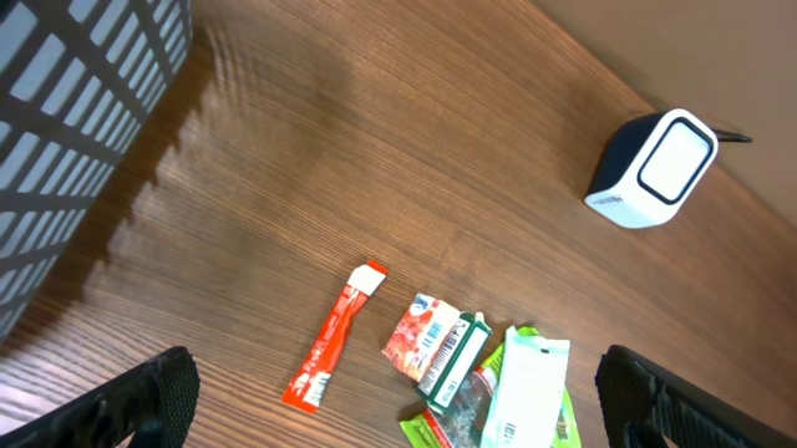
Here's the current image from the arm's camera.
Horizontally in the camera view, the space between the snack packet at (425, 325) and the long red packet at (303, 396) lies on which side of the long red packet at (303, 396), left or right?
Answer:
right
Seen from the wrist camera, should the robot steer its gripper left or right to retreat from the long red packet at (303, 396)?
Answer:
right
